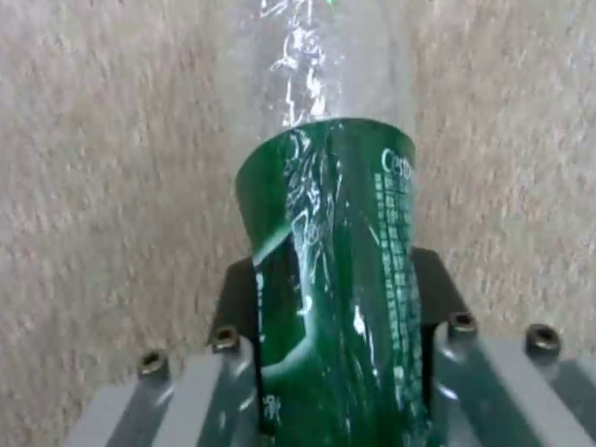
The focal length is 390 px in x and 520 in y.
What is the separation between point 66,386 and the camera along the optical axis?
0.117 m

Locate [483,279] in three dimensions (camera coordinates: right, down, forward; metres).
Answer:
(0.070, 0.016, 0.146)

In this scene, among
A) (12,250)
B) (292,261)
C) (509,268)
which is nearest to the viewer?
(292,261)

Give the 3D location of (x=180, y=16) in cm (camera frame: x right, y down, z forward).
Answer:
(-4.3, -5.6, 13.9)

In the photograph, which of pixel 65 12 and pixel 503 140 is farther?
pixel 503 140

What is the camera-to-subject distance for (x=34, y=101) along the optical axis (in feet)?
0.415

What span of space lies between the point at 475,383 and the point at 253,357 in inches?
1.90

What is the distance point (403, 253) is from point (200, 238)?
68 millimetres

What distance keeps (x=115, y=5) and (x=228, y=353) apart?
0.346ft

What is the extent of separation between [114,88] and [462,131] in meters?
0.131

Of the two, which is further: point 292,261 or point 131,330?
point 131,330

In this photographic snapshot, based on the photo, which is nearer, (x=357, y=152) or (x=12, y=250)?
(x=357, y=152)

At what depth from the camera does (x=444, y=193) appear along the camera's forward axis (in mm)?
148

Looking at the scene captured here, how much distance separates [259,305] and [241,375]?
1.5cm

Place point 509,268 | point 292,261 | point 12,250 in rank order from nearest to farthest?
point 292,261 < point 12,250 < point 509,268

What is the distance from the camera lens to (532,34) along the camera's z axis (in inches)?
6.56

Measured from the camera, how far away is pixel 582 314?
5.95 inches

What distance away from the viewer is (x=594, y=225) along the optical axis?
0.519 ft

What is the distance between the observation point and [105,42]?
13.3 cm

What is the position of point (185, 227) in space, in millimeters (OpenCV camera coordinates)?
(-37, 1, 130)

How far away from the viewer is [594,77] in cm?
16.9

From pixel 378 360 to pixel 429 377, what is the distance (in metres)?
0.015

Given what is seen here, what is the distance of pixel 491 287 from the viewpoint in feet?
0.480
